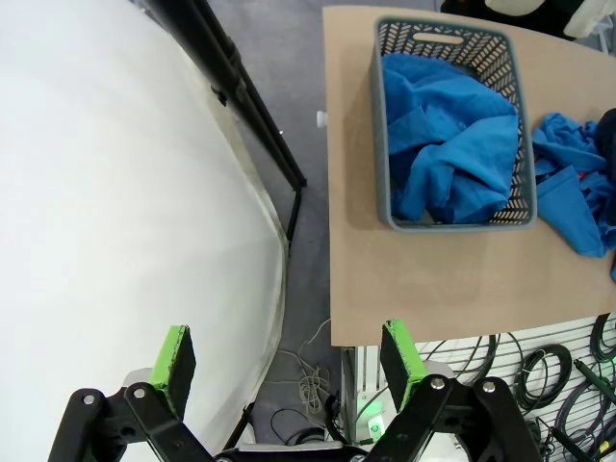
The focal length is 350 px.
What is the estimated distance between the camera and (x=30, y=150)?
29.1 centimetres

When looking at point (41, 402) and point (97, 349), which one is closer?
point (41, 402)

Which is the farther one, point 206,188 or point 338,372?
point 338,372

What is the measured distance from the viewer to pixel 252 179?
1393 millimetres

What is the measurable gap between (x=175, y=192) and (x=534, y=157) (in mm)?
691

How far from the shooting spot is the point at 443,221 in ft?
1.727

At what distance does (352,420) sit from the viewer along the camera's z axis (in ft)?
2.349

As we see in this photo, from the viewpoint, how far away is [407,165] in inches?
19.41

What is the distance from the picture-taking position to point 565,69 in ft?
1.727

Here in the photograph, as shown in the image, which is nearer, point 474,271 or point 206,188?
point 474,271

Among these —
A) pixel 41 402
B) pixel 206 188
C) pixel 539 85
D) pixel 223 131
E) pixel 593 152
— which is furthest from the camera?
pixel 223 131

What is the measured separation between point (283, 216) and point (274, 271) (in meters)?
0.277

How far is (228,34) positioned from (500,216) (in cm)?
144.2

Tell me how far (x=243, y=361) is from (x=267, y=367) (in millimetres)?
399

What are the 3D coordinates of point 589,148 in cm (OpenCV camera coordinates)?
(49.7, -14.9, 45.8)

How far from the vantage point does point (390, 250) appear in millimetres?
546

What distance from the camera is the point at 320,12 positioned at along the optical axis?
1387 mm

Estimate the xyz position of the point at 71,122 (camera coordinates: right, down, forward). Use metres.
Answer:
(-0.323, -0.151, 0.384)

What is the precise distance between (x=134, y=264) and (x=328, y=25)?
1.660 ft

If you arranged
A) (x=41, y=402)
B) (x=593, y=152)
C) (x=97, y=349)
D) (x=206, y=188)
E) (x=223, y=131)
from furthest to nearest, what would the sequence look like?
(x=223, y=131)
(x=206, y=188)
(x=593, y=152)
(x=97, y=349)
(x=41, y=402)

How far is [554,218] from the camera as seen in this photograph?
50.9 centimetres

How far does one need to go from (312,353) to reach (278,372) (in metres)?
0.172

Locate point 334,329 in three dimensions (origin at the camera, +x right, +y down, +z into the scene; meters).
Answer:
(0.043, 0.156, 0.552)
